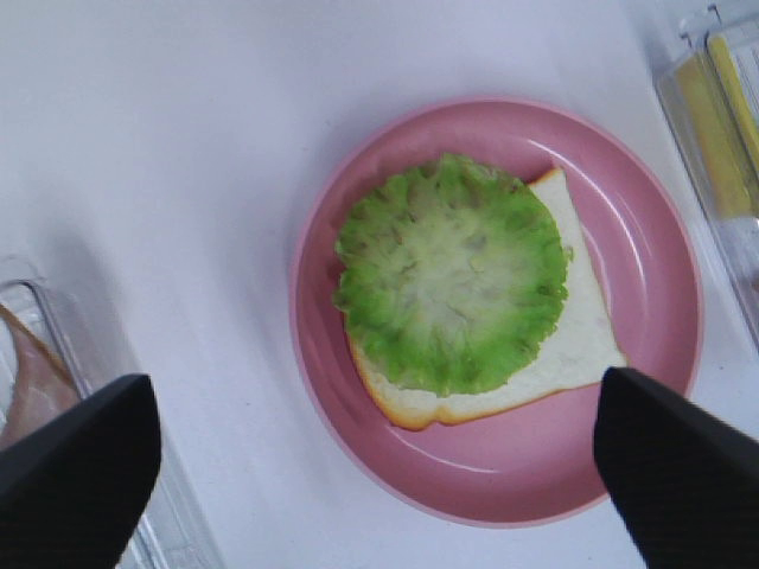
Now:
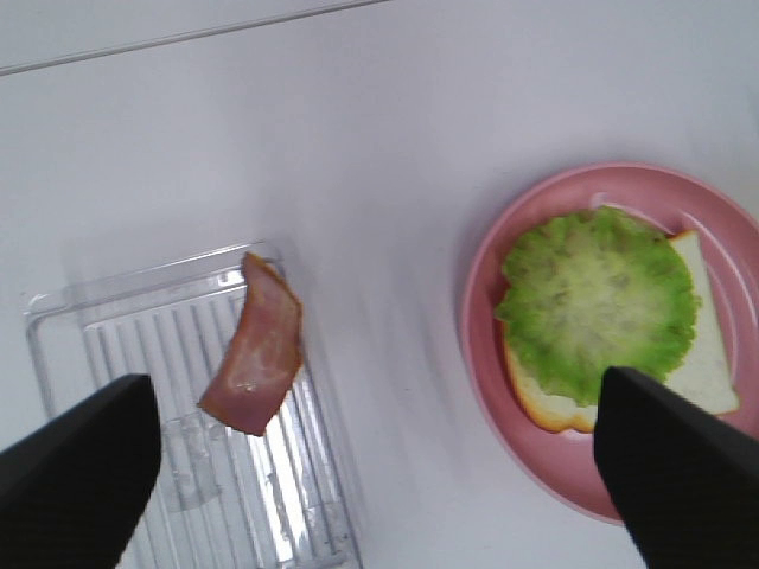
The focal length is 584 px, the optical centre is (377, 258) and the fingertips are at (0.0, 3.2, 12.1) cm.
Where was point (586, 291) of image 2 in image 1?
[438, 259]
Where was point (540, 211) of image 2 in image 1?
[381, 168]
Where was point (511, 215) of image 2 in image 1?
[346, 176]
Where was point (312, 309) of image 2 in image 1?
[122, 331]
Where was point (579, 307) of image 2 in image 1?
[431, 280]
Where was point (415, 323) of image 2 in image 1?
[248, 324]
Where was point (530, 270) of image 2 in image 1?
[370, 244]
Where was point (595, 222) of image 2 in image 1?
[440, 175]
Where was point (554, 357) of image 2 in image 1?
[406, 343]
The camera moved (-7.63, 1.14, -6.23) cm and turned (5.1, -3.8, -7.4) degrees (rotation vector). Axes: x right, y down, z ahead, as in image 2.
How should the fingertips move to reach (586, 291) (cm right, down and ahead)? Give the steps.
Same point in image 1: (438, 259)
Lens distortion: small
Corrected for the turn = (438, 259) rotated by (-5.1, 3.8, 7.4) degrees = (474, 322)
Disparity in x = 474 - 586 = -112 px
Pixels from centre = 474 - 377 = 97 px
Depth = (focal length * move right - pixels from centre * move ahead) / disparity = (584 * (-7.63) - 97 * (-6.23)) / (-112) = (-4455.92 - (-604.31)) / (-112) = -3851.61 / (-112) = 34.4 cm
Right of the camera = (x - centre x) * depth / focal length = (586 - 377) * 34.4 / 584 = 12.3 cm
Down from the camera = (y - centre y) * depth / focal length = (291 - 258) * 34.4 / 584 = 1.9 cm
Offset = (right, down, depth) - fingertips = (12.3, 1.9, 34.4) - (0.0, 3.2, 12.1) = (12.3, -1.3, 22.3) cm
Between the fingers? no
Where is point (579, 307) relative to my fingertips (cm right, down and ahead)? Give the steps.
Same point in image 1: (431, 280)
Lens distortion: small
Corrected for the turn = (431, 280) rotated by (-5.1, 3.8, 7.4) degrees = (464, 342)
Disparity in x = 464 - 579 = -115 px
Pixels from centre = 464 - 377 = 87 px
Depth = (focal length * move right - pixels from centre * move ahead) / disparity = (584 * (-7.63) - 87 * (-6.23)) / (-115) = (-4455.92 - (-542.01)) / (-115) = -3913.91 / (-115) = 34.0 cm
Right of the camera = (x - centre x) * depth / focal length = (579 - 377) * 34.0 / 584 = 11.8 cm
Down from the camera = (y - centre y) * depth / focal length = (307 - 258) * 34.0 / 584 = 2.9 cm
Offset = (right, down, depth) - fingertips = (11.8, 2.9, 34.0) - (0.0, 3.2, 12.1) = (11.8, -0.3, 21.9) cm
Between the fingers? no
